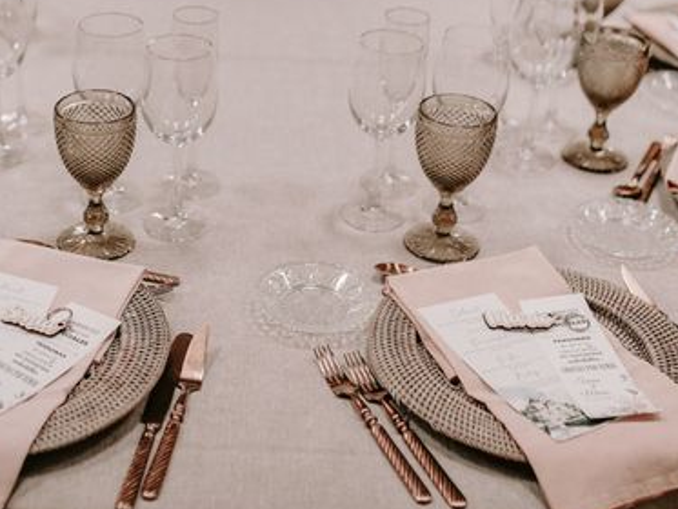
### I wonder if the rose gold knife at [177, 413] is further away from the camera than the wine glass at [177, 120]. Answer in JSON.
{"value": false}

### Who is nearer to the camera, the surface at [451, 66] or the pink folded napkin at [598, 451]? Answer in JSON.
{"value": "pink folded napkin at [598, 451]"}

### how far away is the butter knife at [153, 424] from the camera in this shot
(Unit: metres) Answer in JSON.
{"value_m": 1.57}

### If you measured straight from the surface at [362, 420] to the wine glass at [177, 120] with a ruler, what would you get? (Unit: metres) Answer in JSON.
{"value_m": 0.44}

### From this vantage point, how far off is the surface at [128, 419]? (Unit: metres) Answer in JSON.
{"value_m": 1.57}

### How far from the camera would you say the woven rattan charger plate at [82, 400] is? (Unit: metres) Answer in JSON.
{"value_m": 1.57}

